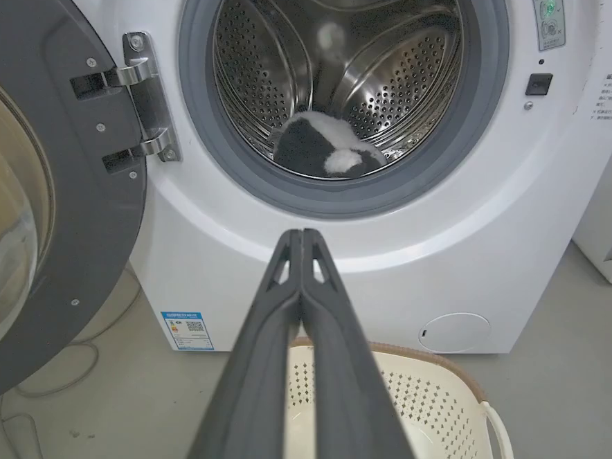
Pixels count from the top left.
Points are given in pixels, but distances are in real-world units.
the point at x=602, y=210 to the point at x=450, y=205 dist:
0.557 meters
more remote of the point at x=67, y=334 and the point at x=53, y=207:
The point at x=67, y=334
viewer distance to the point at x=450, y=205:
0.433 meters
